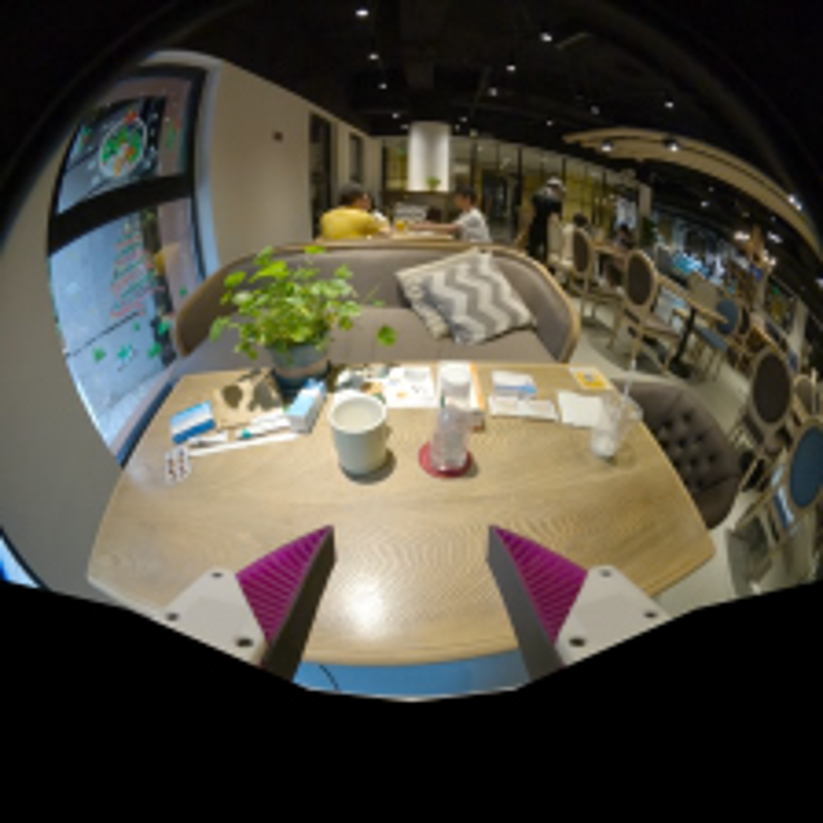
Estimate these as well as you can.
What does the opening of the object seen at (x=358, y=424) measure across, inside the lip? 8 cm
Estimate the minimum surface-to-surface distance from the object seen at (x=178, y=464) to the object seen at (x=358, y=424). 29 cm
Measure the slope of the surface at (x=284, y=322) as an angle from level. 44°
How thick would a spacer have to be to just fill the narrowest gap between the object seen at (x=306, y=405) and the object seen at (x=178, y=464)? 22 cm
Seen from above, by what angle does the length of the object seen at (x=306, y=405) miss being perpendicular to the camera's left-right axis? 10°
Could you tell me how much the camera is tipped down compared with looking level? 40°
